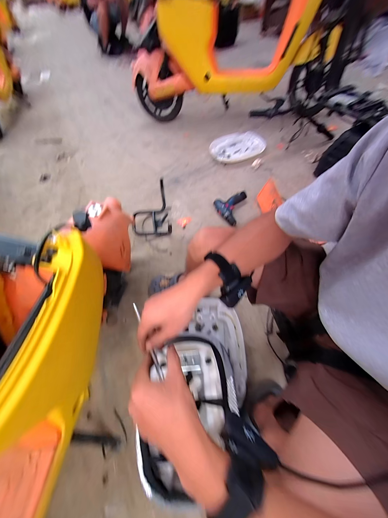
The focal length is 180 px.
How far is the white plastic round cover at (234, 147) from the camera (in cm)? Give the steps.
Opposite edges: (210, 154), (265, 140)
True size ≈ 40.1 cm
Apparent size = √((265 - 210)² + (154 - 140)²) = 57 px
Depth = focal length × true size / apparent size = 180 × 40.1 / 57 = 126.6 cm
